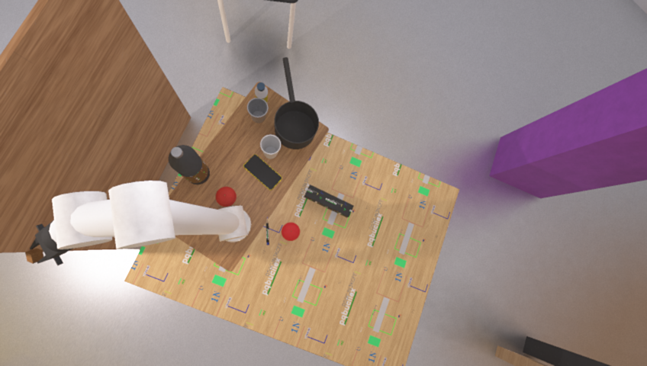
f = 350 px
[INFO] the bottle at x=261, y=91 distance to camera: 1.29 m
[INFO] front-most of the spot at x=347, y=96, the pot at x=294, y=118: the pot at x=294, y=118
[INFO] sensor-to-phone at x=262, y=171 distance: 1.35 m
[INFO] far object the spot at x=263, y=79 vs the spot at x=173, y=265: the spot at x=263, y=79
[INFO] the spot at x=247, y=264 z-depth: 1.29 m
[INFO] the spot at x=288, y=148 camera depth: 1.39 m
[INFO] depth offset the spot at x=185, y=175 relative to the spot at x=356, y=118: -1.08 m
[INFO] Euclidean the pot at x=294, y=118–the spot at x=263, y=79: 0.89 m
